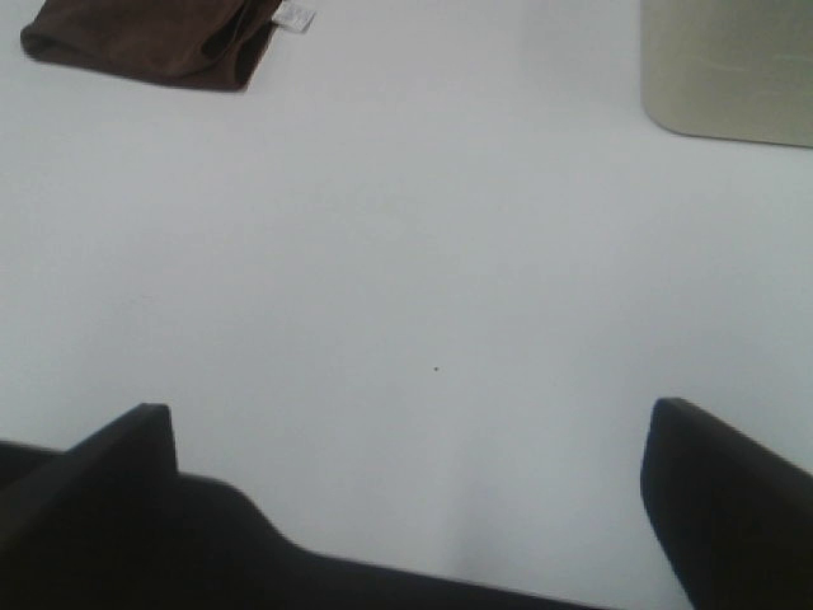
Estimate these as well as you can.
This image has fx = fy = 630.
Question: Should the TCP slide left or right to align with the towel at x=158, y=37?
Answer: left

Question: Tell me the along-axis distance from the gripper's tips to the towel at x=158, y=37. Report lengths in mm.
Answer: about 401mm

